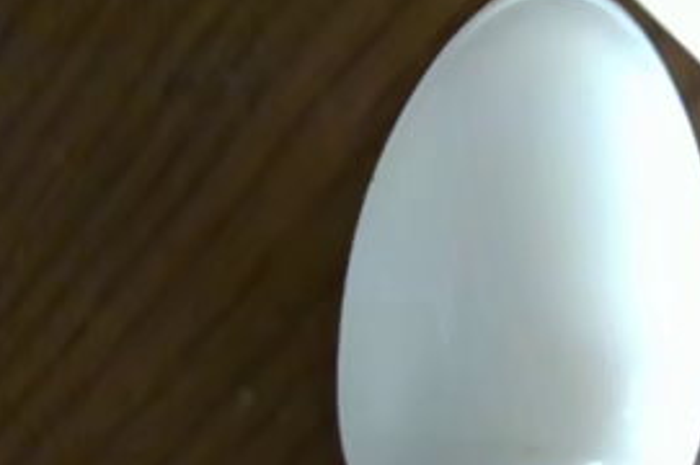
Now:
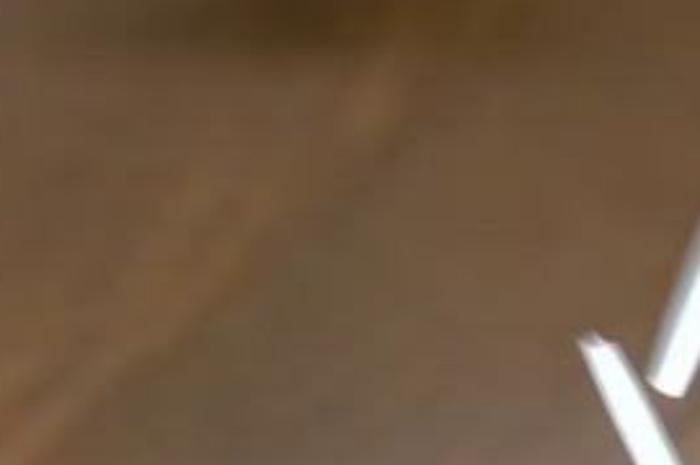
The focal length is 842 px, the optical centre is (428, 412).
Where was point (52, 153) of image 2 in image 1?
out of view
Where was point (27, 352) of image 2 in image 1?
out of view
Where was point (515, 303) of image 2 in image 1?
out of view
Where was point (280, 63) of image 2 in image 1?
out of view
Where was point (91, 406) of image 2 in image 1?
out of view
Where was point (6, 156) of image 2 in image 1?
out of view
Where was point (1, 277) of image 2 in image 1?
out of view
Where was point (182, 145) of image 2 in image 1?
out of view
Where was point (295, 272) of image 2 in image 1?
out of view
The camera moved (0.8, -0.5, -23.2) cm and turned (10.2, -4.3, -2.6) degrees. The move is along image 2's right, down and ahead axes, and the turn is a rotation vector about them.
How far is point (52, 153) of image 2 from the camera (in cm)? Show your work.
Match in image 1: out of view, so can't triangulate
Depth ≈ 32.5 cm
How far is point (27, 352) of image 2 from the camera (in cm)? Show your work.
Match in image 1: out of view, so can't triangulate
Depth ≈ 33.2 cm
